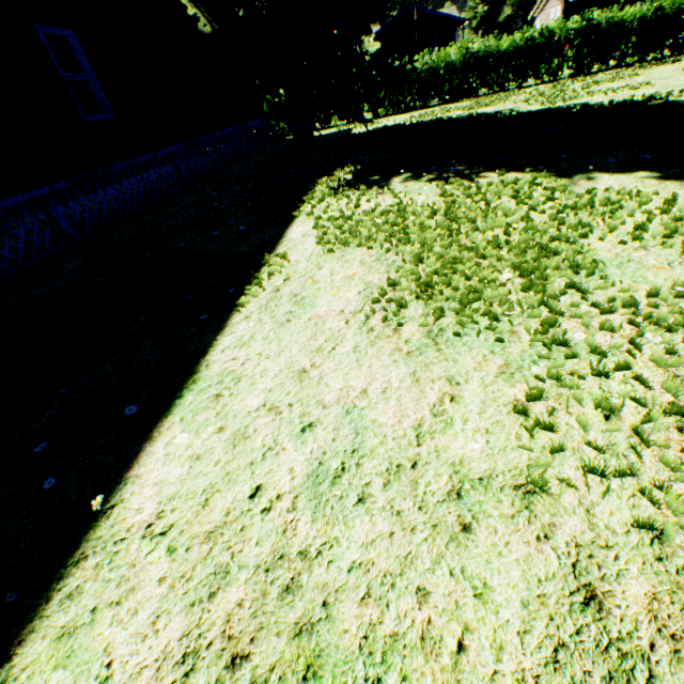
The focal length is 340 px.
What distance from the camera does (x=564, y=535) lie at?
1352 mm

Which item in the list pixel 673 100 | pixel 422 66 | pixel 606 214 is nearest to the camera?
pixel 606 214

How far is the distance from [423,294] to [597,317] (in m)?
1.25

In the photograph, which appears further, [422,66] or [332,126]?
[332,126]

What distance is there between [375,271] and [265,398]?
1.85 m

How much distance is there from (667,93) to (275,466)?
12109 mm

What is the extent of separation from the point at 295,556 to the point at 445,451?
0.86 meters

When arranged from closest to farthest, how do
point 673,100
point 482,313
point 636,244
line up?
point 482,313 → point 636,244 → point 673,100

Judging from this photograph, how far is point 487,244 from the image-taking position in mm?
3506

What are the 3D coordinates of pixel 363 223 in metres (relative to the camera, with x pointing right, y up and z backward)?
(0.29, 1.58, -4.56)

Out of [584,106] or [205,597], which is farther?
[584,106]

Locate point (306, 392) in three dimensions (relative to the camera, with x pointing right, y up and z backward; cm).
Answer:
(-24, -34, -228)

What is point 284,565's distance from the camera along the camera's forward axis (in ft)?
4.76

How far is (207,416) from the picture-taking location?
7.45ft

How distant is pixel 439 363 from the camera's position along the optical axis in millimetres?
2264

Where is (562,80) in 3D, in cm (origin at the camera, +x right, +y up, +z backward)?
(1018, 1206, -1578)

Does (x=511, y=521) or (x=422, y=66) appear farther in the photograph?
(x=422, y=66)

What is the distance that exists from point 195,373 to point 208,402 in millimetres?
416

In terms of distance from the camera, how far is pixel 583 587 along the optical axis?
1217mm

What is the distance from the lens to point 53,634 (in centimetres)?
140

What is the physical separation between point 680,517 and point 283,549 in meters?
1.60

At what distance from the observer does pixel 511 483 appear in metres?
1.55

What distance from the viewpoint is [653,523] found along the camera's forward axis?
4.37 feet
